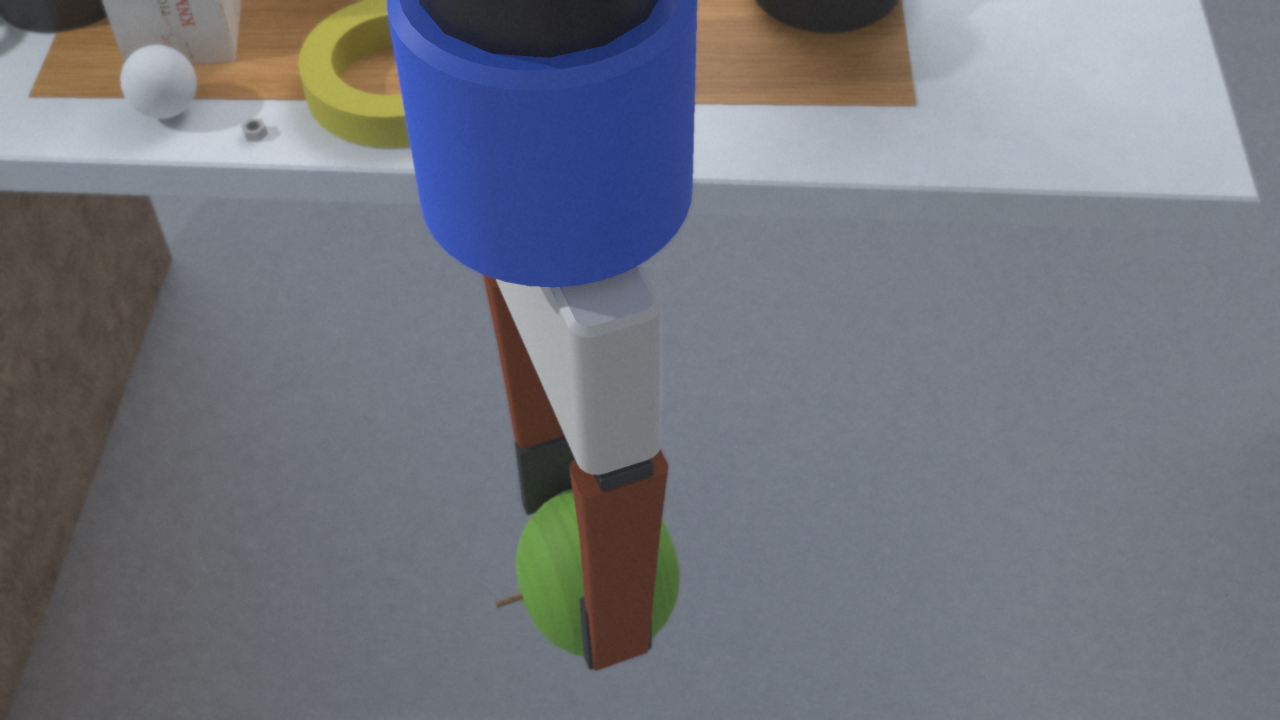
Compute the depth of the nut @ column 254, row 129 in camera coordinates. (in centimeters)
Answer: Approx. 88 centimeters.
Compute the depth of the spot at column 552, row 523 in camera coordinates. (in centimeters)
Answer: Approx. 52 centimeters.
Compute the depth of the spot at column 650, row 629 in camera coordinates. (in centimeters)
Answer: Approx. 50 centimeters.
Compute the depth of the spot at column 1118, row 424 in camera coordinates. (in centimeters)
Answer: Approx. 191 centimeters.
